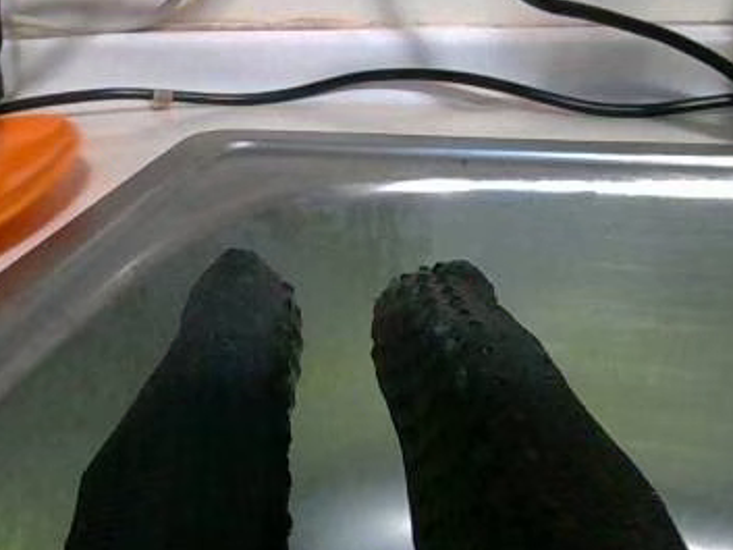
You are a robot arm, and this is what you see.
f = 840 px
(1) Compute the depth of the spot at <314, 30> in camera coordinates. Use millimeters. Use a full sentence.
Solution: The distance from the camera to the spot at <314, 30> is 427 mm.
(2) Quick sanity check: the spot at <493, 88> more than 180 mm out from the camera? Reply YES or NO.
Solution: YES.
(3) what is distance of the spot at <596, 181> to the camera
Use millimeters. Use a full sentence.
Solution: The spot at <596, 181> appears at a camera distance of 327 mm.
